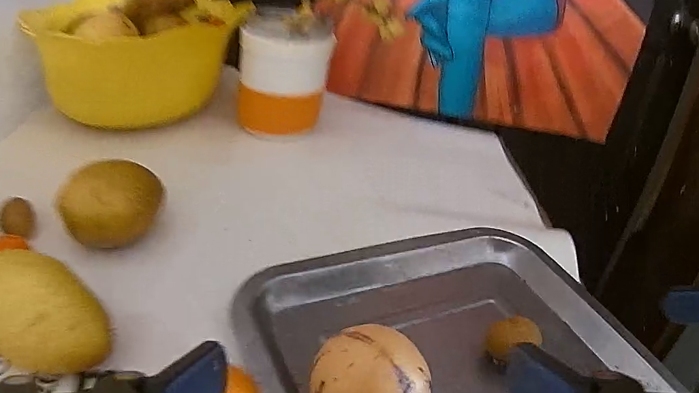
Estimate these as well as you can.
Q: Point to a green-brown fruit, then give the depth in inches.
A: <110, 203>, 10.1 inches
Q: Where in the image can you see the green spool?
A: not found
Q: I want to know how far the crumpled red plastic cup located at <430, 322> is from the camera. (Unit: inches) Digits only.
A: not in the image
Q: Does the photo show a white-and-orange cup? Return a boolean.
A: true
